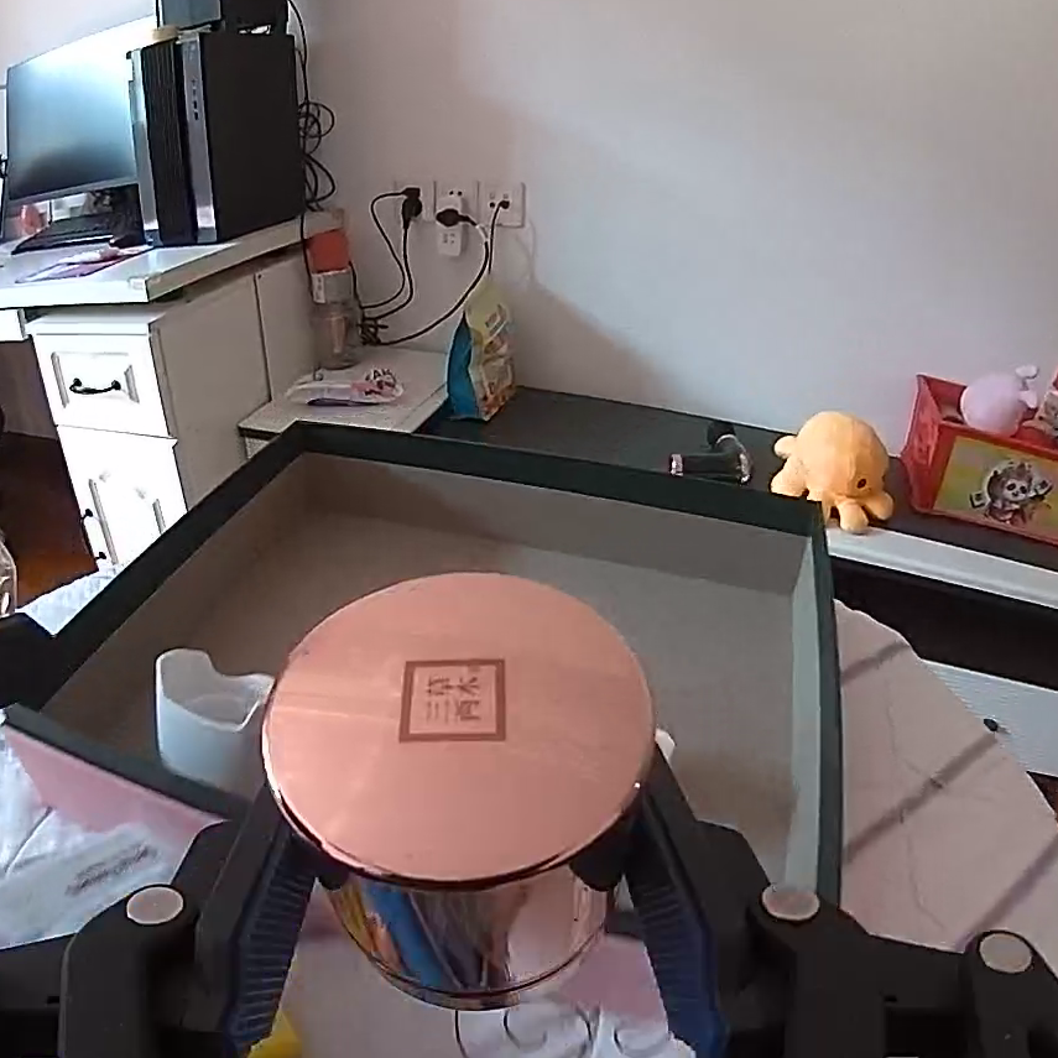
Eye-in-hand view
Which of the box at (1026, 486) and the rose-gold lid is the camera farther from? The box lies farther out.
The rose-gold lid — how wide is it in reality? Something like 48 mm.
